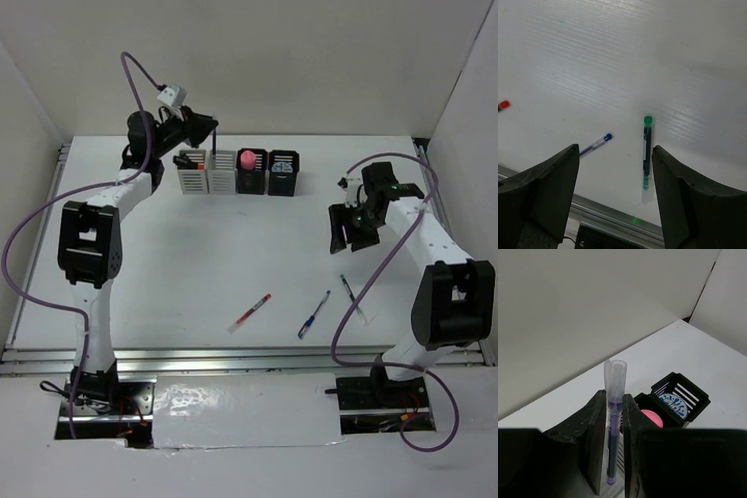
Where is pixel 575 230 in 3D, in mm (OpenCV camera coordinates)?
(-89, 203, 386)

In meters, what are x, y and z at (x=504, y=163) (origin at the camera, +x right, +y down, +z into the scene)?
(-0.202, 0.066, 0.348)

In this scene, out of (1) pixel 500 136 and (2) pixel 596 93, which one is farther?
(1) pixel 500 136

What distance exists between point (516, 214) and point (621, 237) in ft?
1.146

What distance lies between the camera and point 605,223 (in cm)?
36.3

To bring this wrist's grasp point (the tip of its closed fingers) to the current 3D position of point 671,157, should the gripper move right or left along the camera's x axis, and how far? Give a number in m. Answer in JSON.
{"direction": "right", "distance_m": 0.033}

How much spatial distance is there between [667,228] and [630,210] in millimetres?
249

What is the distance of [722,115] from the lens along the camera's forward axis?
218 millimetres

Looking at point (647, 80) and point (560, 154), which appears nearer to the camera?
point (560, 154)

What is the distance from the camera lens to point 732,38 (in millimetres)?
182

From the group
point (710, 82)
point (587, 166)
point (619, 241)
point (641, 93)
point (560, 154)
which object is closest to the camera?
point (560, 154)

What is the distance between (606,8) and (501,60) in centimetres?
14.9

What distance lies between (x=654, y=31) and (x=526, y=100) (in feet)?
0.611

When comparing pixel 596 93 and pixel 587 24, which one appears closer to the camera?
pixel 587 24

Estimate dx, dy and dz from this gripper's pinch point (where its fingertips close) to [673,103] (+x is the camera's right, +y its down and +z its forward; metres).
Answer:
(0.062, -0.041, 0.075)

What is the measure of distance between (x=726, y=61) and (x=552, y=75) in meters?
0.190

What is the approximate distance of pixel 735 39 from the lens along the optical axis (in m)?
0.181

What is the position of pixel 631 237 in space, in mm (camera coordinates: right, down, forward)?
(16, 203, 364)

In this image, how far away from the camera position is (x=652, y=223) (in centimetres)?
33.2

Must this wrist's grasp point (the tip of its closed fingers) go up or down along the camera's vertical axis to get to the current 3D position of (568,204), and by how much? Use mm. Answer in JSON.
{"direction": "down", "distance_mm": 30}

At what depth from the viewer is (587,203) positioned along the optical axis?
346mm

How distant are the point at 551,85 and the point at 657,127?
0.458ft

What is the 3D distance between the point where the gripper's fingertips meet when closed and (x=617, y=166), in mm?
146

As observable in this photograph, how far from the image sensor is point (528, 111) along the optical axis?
0.279 m

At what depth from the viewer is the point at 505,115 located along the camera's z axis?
29.3 cm

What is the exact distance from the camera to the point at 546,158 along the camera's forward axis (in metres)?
0.317

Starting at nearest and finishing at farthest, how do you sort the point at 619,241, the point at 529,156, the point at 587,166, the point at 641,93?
the point at 641,93
the point at 587,166
the point at 529,156
the point at 619,241
